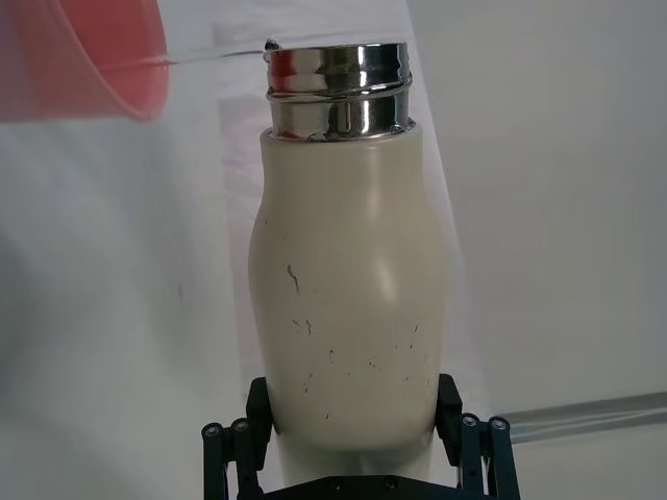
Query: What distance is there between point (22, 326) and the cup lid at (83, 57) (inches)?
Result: 5.1
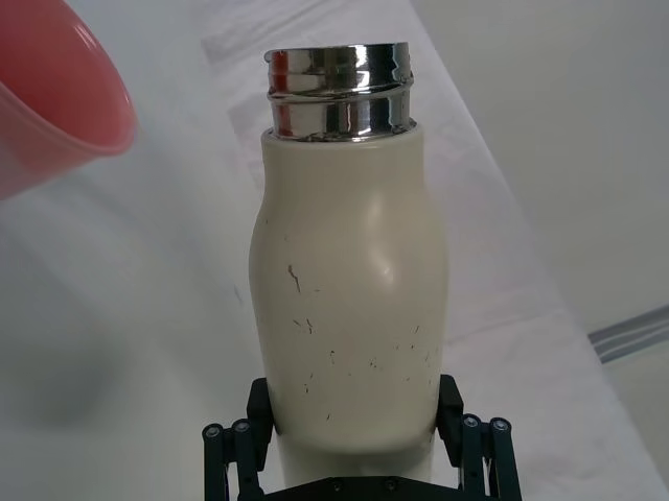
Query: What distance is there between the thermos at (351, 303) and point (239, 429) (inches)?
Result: 2.7
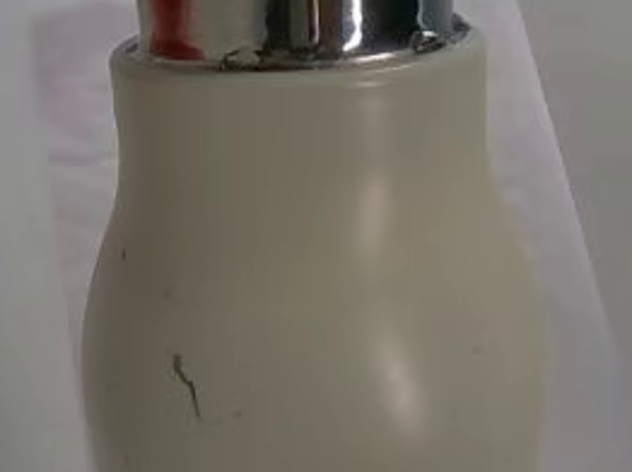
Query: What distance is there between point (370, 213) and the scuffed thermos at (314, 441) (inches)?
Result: 1.2
